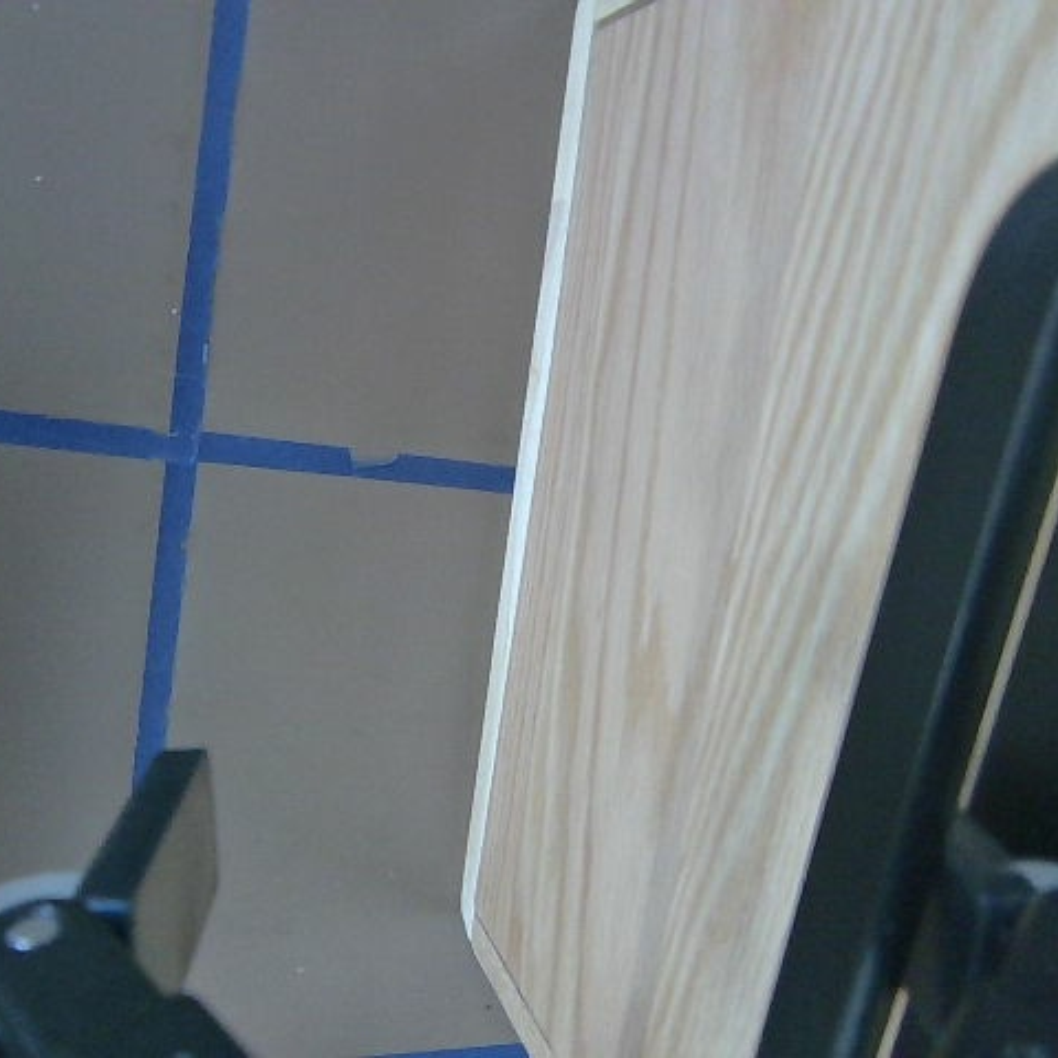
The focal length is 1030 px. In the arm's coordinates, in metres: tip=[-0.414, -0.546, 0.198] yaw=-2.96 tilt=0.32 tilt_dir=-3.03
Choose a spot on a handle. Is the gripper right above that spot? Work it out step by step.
Handle: pixel (957, 618)
Where the gripper would land: (308, 517)
Error right in the picture ≈ 0.026 m
Error up in the picture ≈ 0.040 m (measured in the arm's xy plane; from this camera angle, the point appears below the landing spot)
Picture right, in the arm's axes = (cos(yaw), sin(yaw)) = (cos(-2.96), sin(-2.96)) = (-0.984, -0.181)
Picture up, in the arm's axes = (-sin(yaw), cos(yaw)) = (0.181, -0.984)
Move = error right * picture right + error up * picture up = 0.026 * (-0.984, -0.181) + 0.040 * (0.181, -0.984) = (-0.018, -0.044) m
Goal = tip + move = (-0.414, -0.546) + (-0.018, -0.044) = (-0.432, -0.590) m
Distance to move = sqrt((-0.018)^2 + (-0.044)^2) = 0.048 m
Lined up (within 0.02 m)? 0.048 >= 0.02, so no
